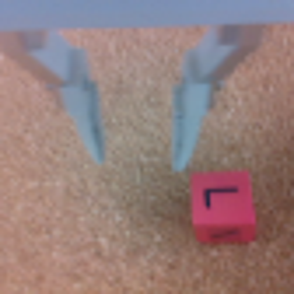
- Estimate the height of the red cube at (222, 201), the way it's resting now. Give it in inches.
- 1.5 in
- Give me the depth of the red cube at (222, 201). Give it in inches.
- 8.4 in
